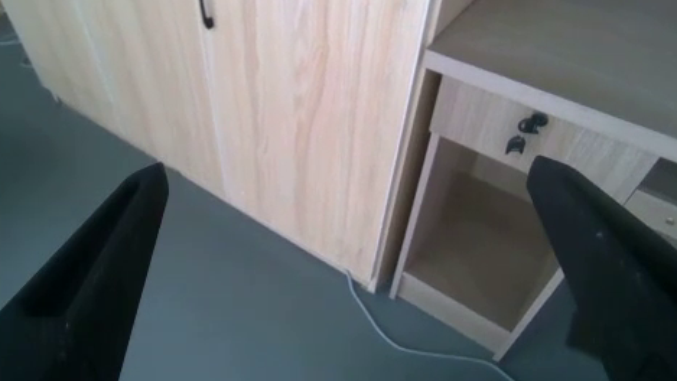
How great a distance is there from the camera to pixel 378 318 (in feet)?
3.380

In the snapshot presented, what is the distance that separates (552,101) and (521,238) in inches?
21.48

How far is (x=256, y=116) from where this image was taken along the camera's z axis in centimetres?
87.0

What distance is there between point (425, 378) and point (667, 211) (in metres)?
0.544

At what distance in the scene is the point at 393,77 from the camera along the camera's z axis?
0.668 meters

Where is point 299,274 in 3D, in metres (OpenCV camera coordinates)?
(-0.090, 0.193, 1.083)

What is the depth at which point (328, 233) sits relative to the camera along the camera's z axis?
0.977m

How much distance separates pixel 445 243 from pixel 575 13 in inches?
19.93

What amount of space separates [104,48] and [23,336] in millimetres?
1088

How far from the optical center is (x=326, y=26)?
26.45 inches

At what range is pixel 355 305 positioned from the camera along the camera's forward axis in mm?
1046

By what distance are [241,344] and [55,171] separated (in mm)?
703

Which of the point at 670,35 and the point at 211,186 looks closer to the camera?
the point at 670,35

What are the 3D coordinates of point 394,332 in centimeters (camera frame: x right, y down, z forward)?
(11.7, 29.9, 101.2)

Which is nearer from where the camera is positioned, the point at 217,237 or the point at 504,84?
the point at 504,84

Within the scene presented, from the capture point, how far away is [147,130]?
1.119m

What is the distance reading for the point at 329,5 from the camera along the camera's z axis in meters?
0.648

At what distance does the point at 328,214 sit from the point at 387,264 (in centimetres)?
16.8

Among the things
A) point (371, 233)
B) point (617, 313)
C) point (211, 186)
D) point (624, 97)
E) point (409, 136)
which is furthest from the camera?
point (211, 186)

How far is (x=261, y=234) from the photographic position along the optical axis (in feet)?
3.745

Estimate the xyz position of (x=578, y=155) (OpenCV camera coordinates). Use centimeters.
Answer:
(29.5, -4.3, 61.6)

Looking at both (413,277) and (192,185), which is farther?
(192,185)

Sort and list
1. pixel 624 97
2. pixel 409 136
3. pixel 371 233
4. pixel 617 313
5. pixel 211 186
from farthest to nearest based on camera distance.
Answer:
1. pixel 211 186
2. pixel 371 233
3. pixel 409 136
4. pixel 624 97
5. pixel 617 313
